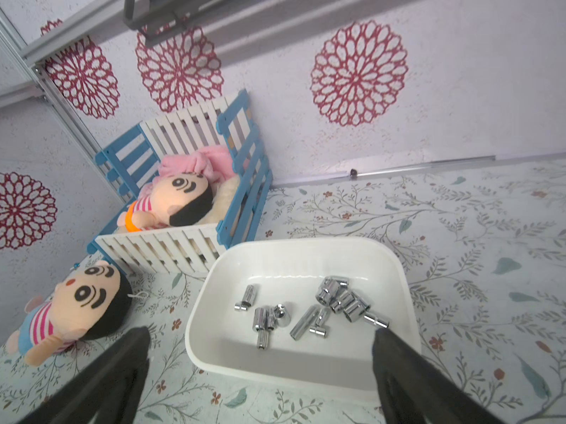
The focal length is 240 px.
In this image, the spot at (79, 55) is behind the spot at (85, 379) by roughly 0.459 m.
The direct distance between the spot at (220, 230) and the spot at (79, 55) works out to 0.581 m.
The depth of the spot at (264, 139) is 0.568 m.
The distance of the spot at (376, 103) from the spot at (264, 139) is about 0.246 m.
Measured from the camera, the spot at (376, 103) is 0.491 m away.
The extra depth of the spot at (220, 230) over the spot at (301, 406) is 0.092 m.
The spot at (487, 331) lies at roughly 0.272 m from the camera.
